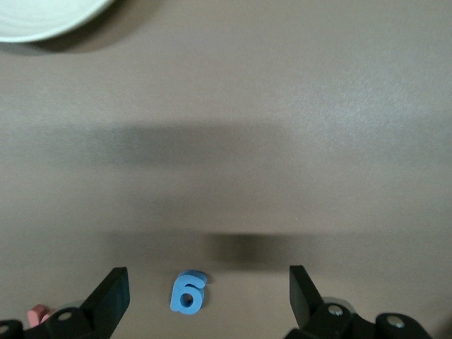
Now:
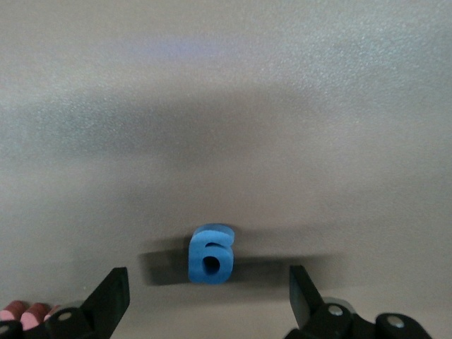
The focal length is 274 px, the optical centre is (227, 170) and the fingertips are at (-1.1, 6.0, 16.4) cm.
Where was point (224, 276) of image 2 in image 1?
[195, 309]
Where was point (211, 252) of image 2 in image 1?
[188, 291]
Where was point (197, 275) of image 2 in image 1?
[176, 305]
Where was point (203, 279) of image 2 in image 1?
[180, 309]
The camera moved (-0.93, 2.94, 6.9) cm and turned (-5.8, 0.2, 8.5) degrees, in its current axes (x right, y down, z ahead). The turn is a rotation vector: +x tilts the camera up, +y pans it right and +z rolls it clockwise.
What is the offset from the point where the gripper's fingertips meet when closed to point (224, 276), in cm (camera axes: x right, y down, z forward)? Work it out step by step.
In image 1: (195, 309)
Lens distortion: small
Corrected for the turn = (195, 309) rotated by (5.8, -0.2, -8.5) degrees = (213, 279)
Shift in x = 213 − 224 = -11 px
Pixels from centre = 213 − 227 = -14 px
Depth = (focal length × move right − pixels from centre × move ahead) ÷ shift = (274 × (-0.93) − (-14) × 6.9) ÷ (-11) = (-254.82 − (-96.6)) ÷ (-11) = -158.22 ÷ (-11) = 14.4 cm
Right of the camera = (x − centre x) × depth ÷ focal length = (224 − 227) × 14.4 ÷ 274 = -0.2 cm
Down from the camera = (y − centre y) × depth ÷ focal length = (276 − 170) × 14.4 ÷ 274 = 5.6 cm
Offset = (right, down, depth) − fingertips = (-0.2, 5.6, 14.4) − (-1.1, 6.0, 16.4) = (0.9, -0.4, -2.0) cm
Is that point where the fingertips would close? yes
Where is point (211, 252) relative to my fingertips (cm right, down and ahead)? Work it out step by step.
In image 1: (188, 291)
Lens distortion: small
Corrected for the turn = (188, 291) rotated by (5.8, -0.2, -8.5) degrees = (204, 264)
Shift in y = 264 − 252 = 12 px
Pixels from centre = 264 − 170 = 94 px
Depth = (focal length × move down − pixels from centre × move ahead) ÷ shift = (274 × 2.94 − 94 × 6.9) ÷ 12 = (805.56 − 648.6) ÷ 12 = 156.96 ÷ 12 = 13.1 cm
Right of the camera = (x − centre x) × depth ÷ focal length = (211 − 227) × 13.1 ÷ 274 = -0.8 cm
Down from the camera = (y − centre y) × depth ÷ focal length = (252 − 170) × 13.1 ÷ 274 = 3.9 cm
Offset = (right, down, depth) − fingertips = (-0.8, 3.9, 13.1) − (-1.1, 6.0, 16.4) = (0.3, -2.1, -3.3) cm
Is that point where the fingertips would close? no
